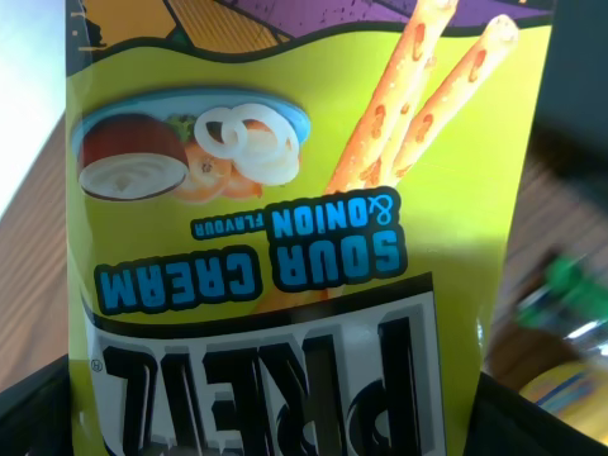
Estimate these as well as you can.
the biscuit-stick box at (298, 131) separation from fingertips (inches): 2.2
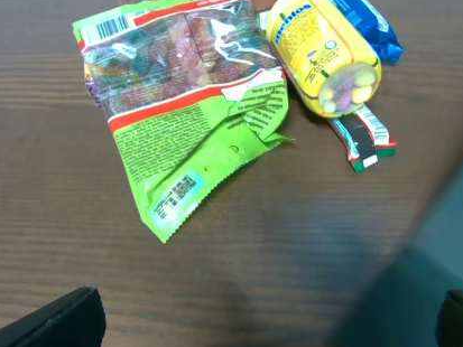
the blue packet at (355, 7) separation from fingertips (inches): 11.8
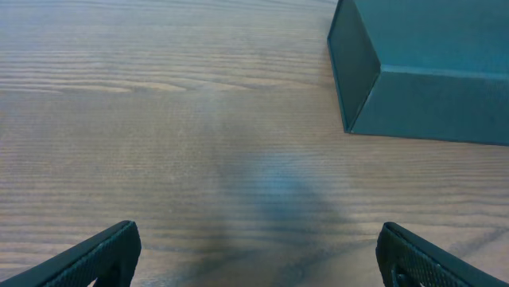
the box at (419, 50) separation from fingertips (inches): 8.5
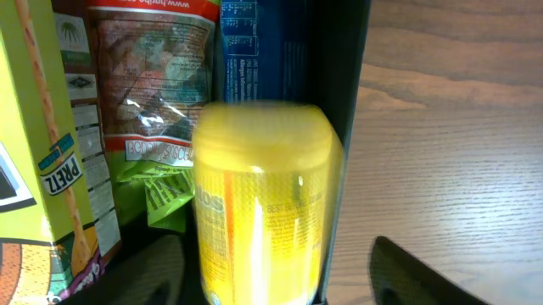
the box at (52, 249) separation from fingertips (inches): 3.2
